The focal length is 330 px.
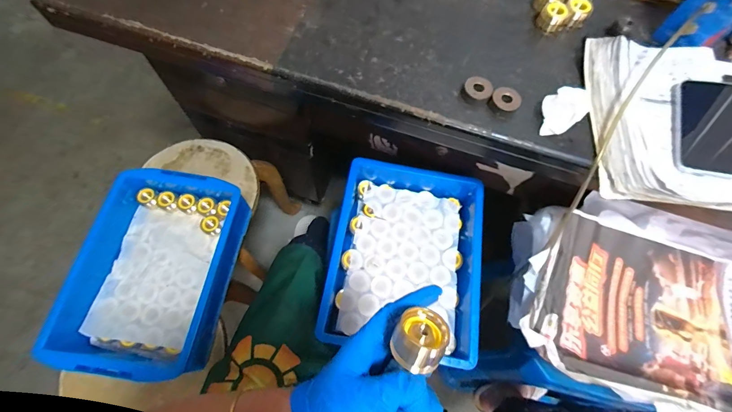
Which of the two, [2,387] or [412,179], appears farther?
[2,387]

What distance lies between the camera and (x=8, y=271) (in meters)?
1.070

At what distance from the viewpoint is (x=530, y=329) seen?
0.529 metres

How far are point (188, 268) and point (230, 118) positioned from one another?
0.398m

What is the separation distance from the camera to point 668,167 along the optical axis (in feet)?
1.427

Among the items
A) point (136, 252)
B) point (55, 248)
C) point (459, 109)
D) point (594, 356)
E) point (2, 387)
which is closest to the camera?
point (459, 109)

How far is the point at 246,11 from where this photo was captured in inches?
19.96

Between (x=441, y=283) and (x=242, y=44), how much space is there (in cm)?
51.5

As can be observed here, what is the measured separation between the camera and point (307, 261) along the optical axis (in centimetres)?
63.2

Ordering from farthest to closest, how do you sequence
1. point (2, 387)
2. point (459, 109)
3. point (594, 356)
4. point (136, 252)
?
point (2, 387) > point (136, 252) > point (594, 356) > point (459, 109)

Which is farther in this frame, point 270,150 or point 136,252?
point 270,150

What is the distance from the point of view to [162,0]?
0.532 metres

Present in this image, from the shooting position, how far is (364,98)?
1.554ft

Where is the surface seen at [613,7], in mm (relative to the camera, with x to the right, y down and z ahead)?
(429, -343, 570)

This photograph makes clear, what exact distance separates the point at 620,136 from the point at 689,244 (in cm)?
30.3

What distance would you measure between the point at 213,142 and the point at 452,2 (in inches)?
23.67

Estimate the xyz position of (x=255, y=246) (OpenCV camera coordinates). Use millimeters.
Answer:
(-396, 145, 1179)

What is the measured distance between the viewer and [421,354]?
249 millimetres

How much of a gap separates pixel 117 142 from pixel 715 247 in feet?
5.557

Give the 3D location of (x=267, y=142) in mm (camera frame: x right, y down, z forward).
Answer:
(-273, -177, 913)

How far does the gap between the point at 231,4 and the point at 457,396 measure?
107.0 cm

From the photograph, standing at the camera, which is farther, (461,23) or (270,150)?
(270,150)

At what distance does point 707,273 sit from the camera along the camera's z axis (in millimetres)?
559
